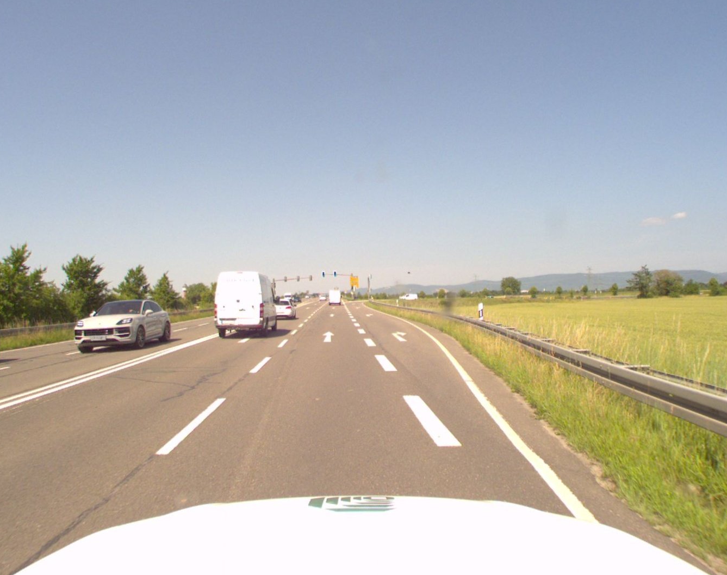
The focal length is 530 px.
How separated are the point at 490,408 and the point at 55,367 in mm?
10683

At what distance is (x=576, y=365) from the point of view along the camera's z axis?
24.3ft

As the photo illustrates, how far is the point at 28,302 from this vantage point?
102ft

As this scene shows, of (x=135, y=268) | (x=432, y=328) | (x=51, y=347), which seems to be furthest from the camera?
(x=135, y=268)

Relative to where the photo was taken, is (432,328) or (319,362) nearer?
(319,362)

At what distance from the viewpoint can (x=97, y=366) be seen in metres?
12.2

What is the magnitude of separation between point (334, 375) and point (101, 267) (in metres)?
36.9

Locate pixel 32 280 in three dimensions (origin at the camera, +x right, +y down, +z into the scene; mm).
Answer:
(-19501, -376, 30292)

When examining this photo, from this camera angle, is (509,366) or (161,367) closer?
(509,366)

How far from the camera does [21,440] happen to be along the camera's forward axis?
18.8 feet

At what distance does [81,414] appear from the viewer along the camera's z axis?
6993mm

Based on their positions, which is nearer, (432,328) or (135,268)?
(432,328)

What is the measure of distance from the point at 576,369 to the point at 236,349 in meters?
11.0

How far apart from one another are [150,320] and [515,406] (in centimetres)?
1431

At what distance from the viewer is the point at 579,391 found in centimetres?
632

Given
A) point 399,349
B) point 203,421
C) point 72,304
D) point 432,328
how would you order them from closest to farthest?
point 203,421, point 399,349, point 432,328, point 72,304

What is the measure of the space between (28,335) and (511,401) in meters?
22.0

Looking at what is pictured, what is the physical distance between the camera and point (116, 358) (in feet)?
46.3

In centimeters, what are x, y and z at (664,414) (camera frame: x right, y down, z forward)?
(300, 126, 538)

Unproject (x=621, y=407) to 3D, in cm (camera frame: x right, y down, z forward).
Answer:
(282, 130, 587)

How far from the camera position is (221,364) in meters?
12.2

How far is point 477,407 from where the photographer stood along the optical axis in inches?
287

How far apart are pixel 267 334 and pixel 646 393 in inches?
731
